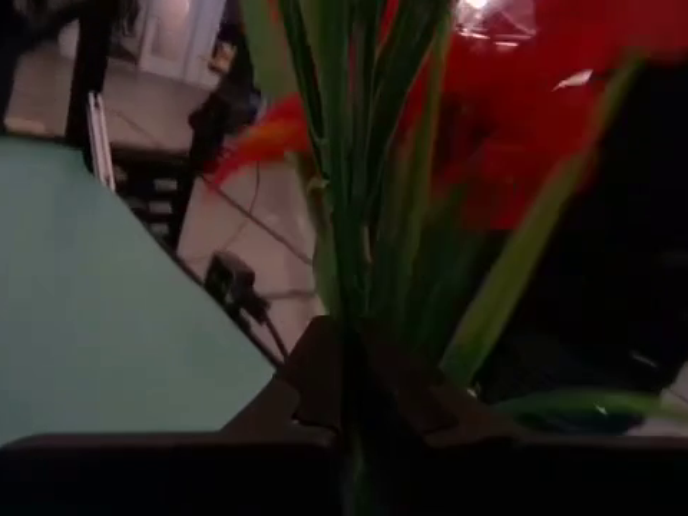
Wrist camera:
Find the distance between pixel (380, 366) and the red blossoms at (536, 86).
Options: 13.7 cm | 5.0 cm | 8.3 cm | 3.0 cm
8.3 cm
Pick the farther one: pixel (288, 293) or the red blossoms at (536, 86).
Options: pixel (288, 293) | the red blossoms at (536, 86)
pixel (288, 293)
I want to know how far pixel (295, 260) is from pixel (314, 338).
Options: 135.6 cm | 297.7 cm
297.7 cm
Please report the distance between the lens and pixel (26, 126).
Options: 48.6 cm | 156.5 cm | 71.7 cm | 106.0 cm
71.7 cm
What's the distance to pixel (295, 260) from the camera position?
Options: 305.4 cm | 652.7 cm
305.4 cm
what is distance of pixel (288, 280) to the camera
Options: 552.3 cm | 273.5 cm | 1115.4 cm
273.5 cm
Can you tell if pixel (483, 139) is closer to the camera than pixel (380, 366)?
Options: Yes | No
No
